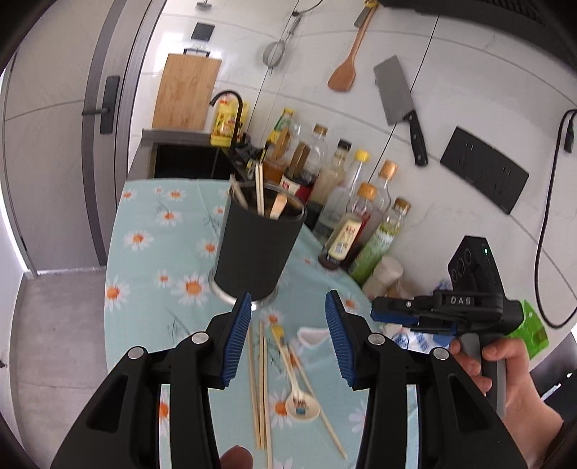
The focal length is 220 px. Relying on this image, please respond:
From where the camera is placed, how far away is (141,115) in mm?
726

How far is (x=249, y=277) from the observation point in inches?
11.93

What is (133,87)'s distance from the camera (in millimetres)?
612

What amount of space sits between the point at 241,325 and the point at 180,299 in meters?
0.252

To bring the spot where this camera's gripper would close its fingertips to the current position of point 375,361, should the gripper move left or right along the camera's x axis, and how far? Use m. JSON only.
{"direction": "right", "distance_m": 0.032}

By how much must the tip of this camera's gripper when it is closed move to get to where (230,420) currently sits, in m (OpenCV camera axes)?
(-0.068, 0.173, 0.060)

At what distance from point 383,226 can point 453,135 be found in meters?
0.243

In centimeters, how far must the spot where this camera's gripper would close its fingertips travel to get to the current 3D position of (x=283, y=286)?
27.7

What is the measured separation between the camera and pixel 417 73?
334mm

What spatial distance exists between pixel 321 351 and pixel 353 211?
0.869ft

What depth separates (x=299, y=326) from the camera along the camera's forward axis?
13.45 inches

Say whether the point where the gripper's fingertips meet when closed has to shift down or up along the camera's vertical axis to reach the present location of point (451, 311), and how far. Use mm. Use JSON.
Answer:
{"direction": "down", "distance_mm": 29}

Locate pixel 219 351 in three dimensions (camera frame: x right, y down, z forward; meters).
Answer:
(-0.027, 0.042, 0.075)

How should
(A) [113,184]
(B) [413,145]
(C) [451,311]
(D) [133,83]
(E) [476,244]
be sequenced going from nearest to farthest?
(C) [451,311] → (E) [476,244] → (B) [413,145] → (D) [133,83] → (A) [113,184]

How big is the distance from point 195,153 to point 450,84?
100.2cm

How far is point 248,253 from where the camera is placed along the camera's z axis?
0.911 feet

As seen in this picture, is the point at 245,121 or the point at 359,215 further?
the point at 245,121

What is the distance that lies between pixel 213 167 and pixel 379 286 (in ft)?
3.046

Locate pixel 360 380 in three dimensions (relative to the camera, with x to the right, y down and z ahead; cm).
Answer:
(2.5, 4.9, 6.5)

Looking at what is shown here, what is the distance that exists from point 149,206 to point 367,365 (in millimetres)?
531

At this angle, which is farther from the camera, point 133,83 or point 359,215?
point 133,83

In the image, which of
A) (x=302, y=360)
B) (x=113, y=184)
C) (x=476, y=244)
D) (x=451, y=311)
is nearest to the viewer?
(x=451, y=311)

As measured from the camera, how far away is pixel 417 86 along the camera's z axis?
0.344m

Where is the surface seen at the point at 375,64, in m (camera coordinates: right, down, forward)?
(0.225, -0.468, 0.416)

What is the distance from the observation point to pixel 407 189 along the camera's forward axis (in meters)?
0.418

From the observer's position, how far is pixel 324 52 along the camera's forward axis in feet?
1.806
